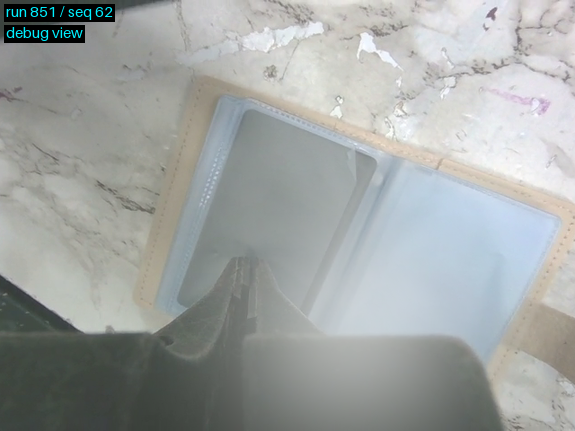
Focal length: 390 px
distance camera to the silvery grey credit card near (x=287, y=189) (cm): 16.1
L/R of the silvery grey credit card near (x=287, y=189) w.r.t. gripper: right
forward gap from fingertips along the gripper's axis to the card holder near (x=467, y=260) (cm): 0.6
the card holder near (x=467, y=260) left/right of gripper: right
